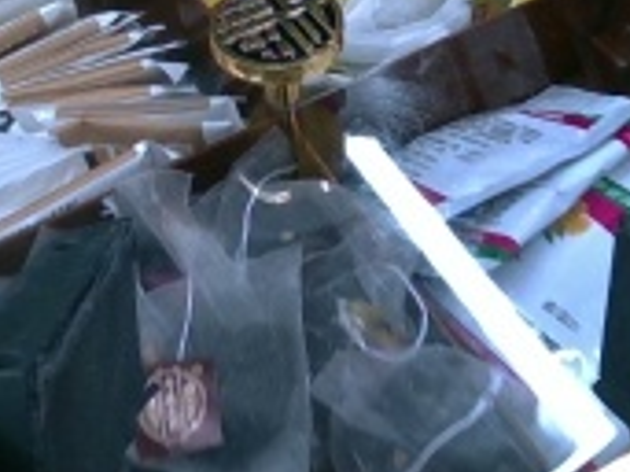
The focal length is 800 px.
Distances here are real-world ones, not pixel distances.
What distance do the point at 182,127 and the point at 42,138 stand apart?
1.48 inches

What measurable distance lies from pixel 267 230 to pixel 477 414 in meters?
0.065

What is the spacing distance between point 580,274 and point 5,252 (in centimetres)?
14.3

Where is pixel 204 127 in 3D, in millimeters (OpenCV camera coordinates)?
(-30, -30, 216)

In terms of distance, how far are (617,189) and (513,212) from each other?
0.032m

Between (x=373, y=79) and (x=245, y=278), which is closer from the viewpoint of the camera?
(x=245, y=278)

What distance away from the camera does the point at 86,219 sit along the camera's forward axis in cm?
20.5

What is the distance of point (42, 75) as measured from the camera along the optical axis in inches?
9.77

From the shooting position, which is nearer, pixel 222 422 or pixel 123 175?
pixel 222 422

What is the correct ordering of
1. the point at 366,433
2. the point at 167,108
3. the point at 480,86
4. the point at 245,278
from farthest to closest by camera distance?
the point at 480,86, the point at 167,108, the point at 245,278, the point at 366,433

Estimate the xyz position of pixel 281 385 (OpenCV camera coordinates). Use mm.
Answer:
(-7, 32, 175)

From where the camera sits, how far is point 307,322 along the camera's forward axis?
18.3cm

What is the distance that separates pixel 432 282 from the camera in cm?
19.0

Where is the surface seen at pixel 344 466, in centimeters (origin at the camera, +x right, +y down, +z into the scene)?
(0.6, 4.8, 16.7)

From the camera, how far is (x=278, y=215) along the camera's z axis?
196 millimetres

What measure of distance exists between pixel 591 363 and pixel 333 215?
0.069 m

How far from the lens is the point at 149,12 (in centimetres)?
27.0

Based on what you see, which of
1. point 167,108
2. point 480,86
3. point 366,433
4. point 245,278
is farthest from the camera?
point 480,86

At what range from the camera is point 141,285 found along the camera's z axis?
0.197 meters

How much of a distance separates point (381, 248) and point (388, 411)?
40mm

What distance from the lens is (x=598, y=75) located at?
27.5 centimetres

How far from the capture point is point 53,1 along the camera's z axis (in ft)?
0.865

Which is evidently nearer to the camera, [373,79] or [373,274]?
[373,274]
